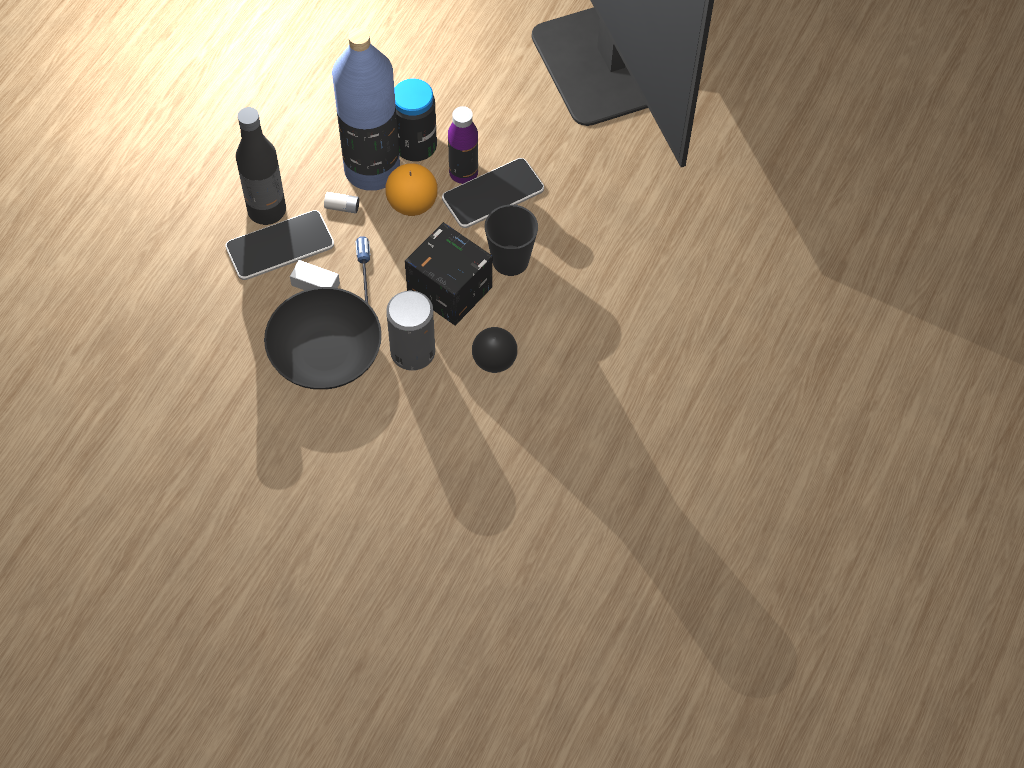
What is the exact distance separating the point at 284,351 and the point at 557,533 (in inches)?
19.14

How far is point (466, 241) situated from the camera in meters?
2.48

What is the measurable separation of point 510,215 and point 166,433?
0.60 metres

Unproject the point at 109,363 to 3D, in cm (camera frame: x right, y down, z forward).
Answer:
(-58.8, -3.0, 246.9)

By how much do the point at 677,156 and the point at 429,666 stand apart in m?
0.84

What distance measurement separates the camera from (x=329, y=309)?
8.206ft

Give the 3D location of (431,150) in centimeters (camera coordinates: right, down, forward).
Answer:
(-12.6, -36.5, 263.9)

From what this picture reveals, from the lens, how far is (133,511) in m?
2.36

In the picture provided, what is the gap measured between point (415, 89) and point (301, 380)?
48.1cm

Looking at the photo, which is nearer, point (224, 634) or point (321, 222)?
point (224, 634)

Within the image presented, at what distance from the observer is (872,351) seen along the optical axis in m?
2.50

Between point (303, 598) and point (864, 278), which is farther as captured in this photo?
point (864, 278)

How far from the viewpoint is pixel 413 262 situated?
8.061ft

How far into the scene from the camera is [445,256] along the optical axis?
2.46 metres

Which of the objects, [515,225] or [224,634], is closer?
[224,634]

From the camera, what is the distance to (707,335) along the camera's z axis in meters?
2.50

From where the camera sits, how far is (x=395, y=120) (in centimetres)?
252.6
